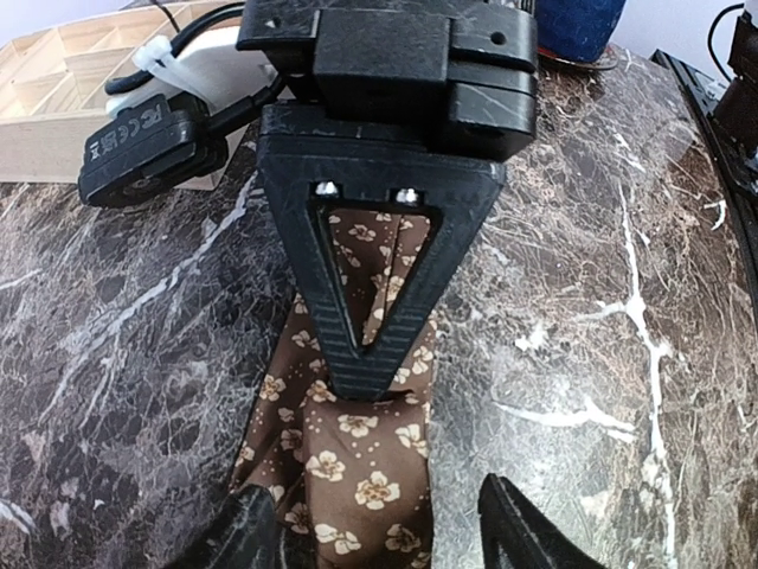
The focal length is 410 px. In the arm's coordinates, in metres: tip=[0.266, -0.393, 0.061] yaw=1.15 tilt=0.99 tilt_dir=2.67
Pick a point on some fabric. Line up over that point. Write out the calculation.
Fabric: at (340, 465)
Where the gripper would land: (374, 504)
Gap right in the image ~ -0.009 m
Gap up in the image ~ 0.011 m
Image right, in the arm's axes = (cos(yaw), sin(yaw)) = (cos(1.15), sin(1.15)) = (0.408, 0.913)
Image up, in the arm's axes = (-sin(yaw), cos(yaw)) = (-0.913, 0.408)
Move = gap right * image right + gap up * image up = -0.009 * (0.408, 0.913) + 0.011 * (-0.913, 0.408) = (-0.014, -0.004) m
Goal = tip + move = (0.266, -0.393) + (-0.014, -0.004) = (0.252, -0.397) m
Distance to move = sqrt((-0.014)**2 + (-0.004)**2) = 0.015 m
Lined up to begin with (within 0.02 m)? 0.015 < 0.02, so yes
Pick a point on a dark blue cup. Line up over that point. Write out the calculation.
Dark blue cup: at (577, 29)
Where the gripper would land: (374, 504)
Gap right in the image ~ 0.188 m
Gap up in the image ~ 0.338 m
Image right, in the arm's axes = (cos(yaw), sin(yaw)) = (cos(1.15), sin(1.15)) = (0.408, 0.913)
Image up, in the arm's axes = (-sin(yaw), cos(yaw)) = (-0.913, 0.408)
Move = gap right * image right + gap up * image up = 0.188 * (0.408, 0.913) + 0.338 * (-0.913, 0.408) = (-0.232, 0.310) m
Goal = tip + move = (0.266, -0.393) + (-0.232, 0.310) = (0.034, -0.083) m
Distance to move = sqrt((-0.232)**2 + 0.310**2) = 0.387 m
Lined up to begin with (within 0.02 m)? 0.387 >= 0.02, so no
